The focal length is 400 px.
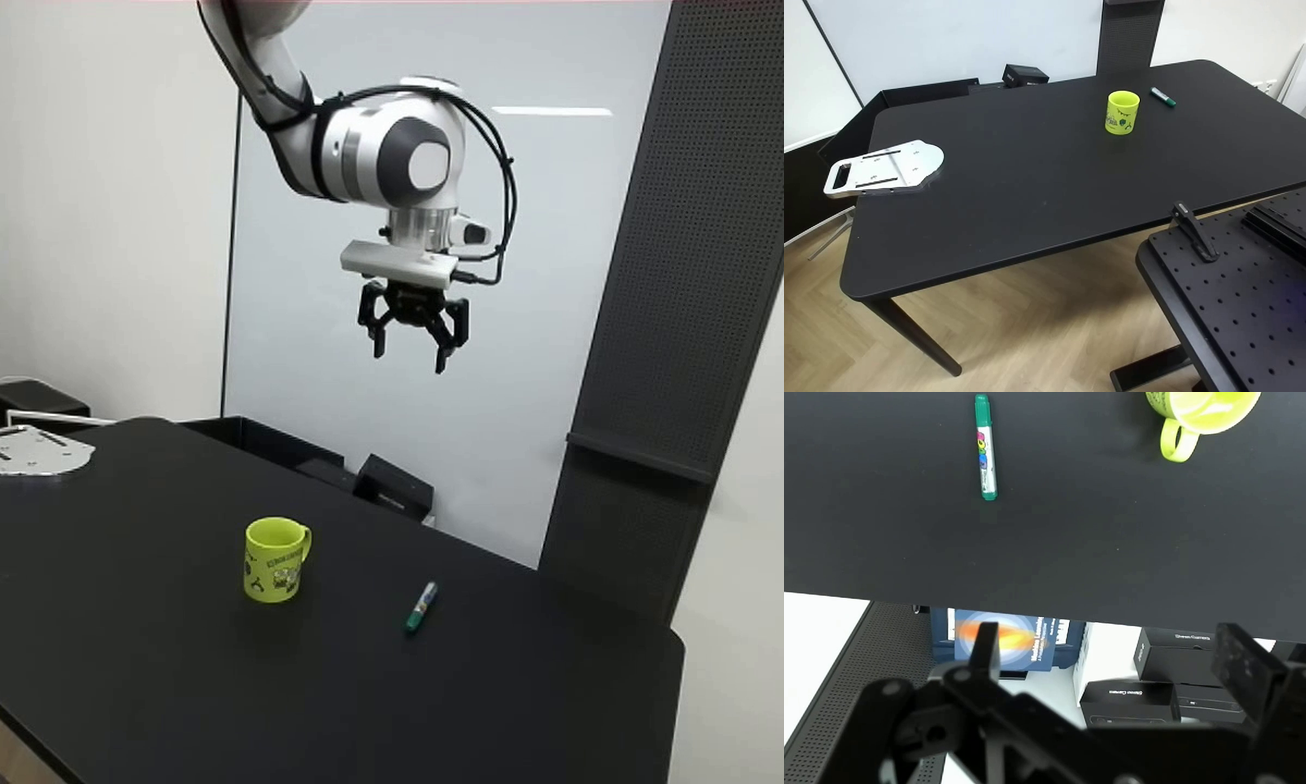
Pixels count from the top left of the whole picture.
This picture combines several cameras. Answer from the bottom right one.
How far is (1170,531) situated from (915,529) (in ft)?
1.137

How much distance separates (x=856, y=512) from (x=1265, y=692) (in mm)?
521

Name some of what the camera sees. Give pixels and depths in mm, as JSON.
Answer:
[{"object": "book", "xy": [1022, 647], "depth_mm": 963}]

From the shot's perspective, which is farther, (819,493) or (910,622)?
(910,622)

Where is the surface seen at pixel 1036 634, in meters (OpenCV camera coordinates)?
(-0.019, 0.112, 0.945)

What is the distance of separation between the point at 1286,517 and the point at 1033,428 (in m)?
0.362

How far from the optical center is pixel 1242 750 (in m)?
0.089

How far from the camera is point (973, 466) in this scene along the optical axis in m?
0.494

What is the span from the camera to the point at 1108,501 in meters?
0.527

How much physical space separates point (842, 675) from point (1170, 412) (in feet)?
3.621

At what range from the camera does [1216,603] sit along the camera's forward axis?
0.626 meters

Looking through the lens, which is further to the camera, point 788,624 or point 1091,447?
point 788,624

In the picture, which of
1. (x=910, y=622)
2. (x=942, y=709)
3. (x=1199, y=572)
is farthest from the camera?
(x=910, y=622)

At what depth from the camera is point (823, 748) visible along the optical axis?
0.947 meters

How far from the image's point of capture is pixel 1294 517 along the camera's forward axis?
0.551 m

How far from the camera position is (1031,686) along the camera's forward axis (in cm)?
111.6

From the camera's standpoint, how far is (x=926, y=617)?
1.319 metres

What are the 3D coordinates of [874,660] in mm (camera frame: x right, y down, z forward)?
(-508, 217, 1179)
